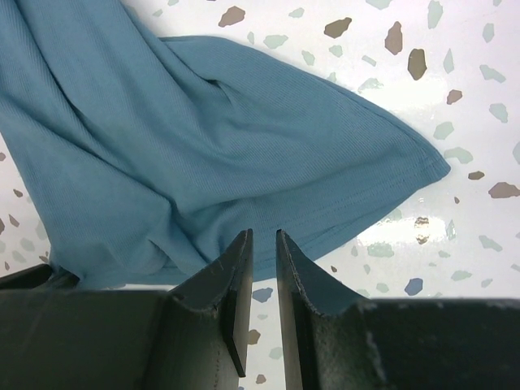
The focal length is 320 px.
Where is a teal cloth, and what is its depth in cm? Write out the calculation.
Pixel: (154, 146)
Edge pixels: (7, 144), (429, 144)
Span in pixels = 429 − 7 = 422 px
Actual span ≈ 31.0 cm
Depth = focal length × actual span / span in pixels = 320 × 31.0 / 422 = 23.5 cm
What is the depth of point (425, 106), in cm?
22.3
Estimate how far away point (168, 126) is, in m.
0.228
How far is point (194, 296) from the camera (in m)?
0.073
